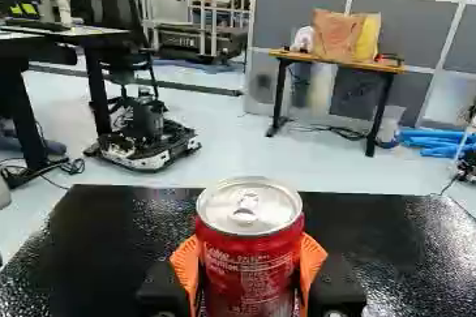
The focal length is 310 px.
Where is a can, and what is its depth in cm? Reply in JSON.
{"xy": [251, 217], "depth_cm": 15.6}
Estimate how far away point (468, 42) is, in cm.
250.1
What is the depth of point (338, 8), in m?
2.547
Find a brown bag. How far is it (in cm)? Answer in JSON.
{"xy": [337, 31], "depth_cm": 213.9}
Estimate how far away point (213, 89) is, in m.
4.123
